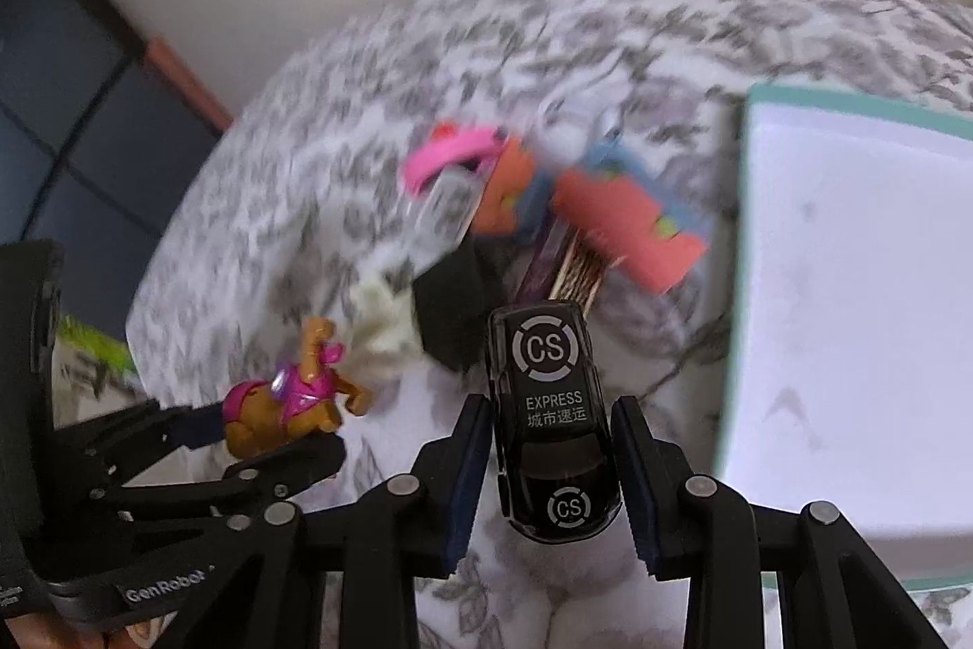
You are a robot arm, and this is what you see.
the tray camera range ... 14.2 cm.
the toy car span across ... 2.9 cm.
